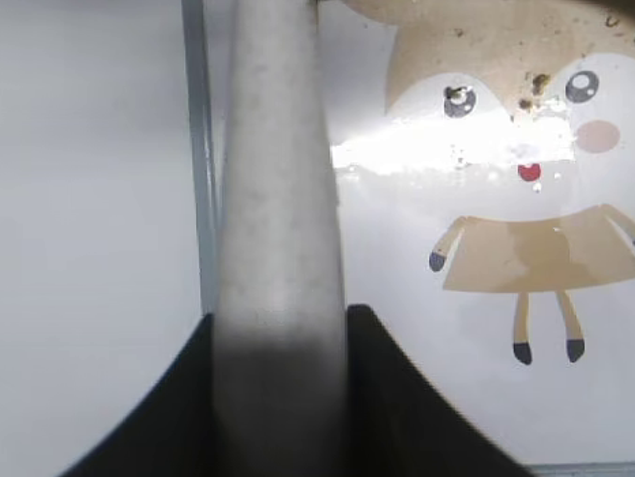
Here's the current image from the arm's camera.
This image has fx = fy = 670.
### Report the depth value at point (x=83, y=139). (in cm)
25.0 centimeters

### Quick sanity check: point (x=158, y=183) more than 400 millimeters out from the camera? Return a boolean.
false

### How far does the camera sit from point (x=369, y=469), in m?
0.088 meters

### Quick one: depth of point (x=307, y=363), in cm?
8.9 centimeters

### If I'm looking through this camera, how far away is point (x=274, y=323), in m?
0.090 meters

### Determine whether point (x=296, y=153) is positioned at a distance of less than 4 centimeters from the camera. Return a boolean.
false

